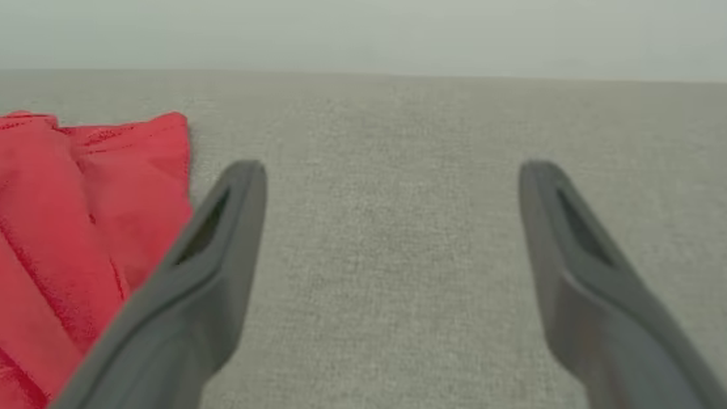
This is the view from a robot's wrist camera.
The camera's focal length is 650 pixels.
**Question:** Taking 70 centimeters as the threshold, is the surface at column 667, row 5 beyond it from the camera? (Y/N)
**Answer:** N

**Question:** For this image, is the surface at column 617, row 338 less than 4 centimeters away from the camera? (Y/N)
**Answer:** N

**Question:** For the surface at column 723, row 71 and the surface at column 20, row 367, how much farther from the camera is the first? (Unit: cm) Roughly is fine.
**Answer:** 40 centimeters

